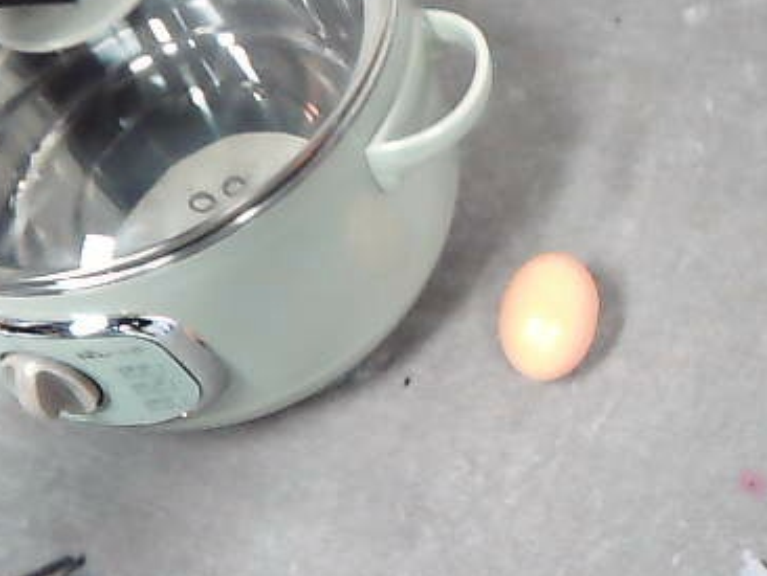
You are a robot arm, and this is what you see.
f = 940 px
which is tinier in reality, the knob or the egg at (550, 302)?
knob
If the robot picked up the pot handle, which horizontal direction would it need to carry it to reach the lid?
left
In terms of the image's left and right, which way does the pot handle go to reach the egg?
right
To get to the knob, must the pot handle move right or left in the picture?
left
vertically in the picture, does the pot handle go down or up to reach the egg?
down
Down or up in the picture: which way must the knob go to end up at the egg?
up
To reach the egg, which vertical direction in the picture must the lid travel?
down
